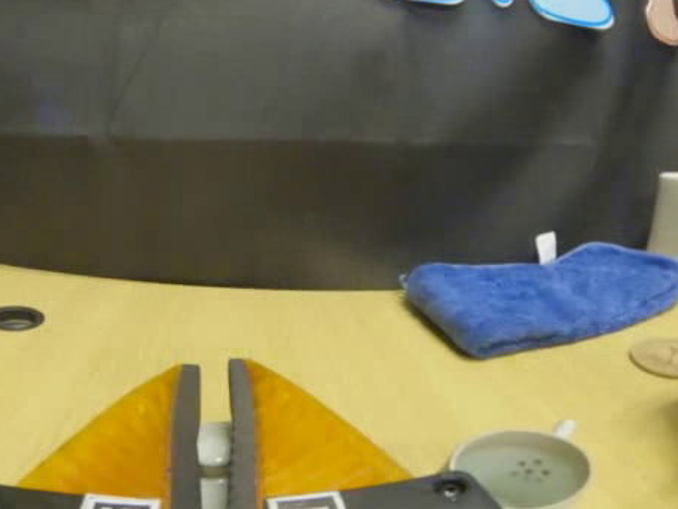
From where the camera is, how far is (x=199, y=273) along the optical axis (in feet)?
1.799

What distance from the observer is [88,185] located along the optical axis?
476mm

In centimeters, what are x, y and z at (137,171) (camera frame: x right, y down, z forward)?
(-22.2, -10.1, 48.4)

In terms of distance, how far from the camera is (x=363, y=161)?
545mm

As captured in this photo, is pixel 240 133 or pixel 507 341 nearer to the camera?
pixel 507 341

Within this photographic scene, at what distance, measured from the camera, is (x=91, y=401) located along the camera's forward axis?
28.2 centimetres

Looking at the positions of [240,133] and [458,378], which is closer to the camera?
[458,378]

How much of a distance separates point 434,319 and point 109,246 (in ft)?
1.239

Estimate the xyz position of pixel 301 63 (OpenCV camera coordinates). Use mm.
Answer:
(-35, -240, 491)

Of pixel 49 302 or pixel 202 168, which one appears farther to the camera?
pixel 202 168

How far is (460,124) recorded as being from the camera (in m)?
0.563

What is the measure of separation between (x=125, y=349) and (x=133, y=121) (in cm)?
28.1

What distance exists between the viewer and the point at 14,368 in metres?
0.290

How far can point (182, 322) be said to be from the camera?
0.442 metres

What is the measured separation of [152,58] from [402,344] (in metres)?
0.429

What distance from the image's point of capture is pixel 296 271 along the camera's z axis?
1.885ft

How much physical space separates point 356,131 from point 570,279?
1.134ft

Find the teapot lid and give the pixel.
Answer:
(216, 448)
